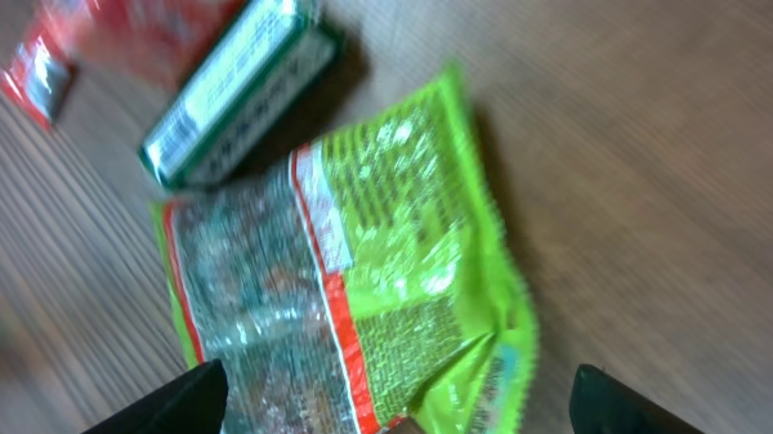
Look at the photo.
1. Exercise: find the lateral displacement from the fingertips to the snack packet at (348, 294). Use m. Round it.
Left 0.02 m
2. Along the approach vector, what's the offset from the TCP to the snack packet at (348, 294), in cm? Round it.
6 cm
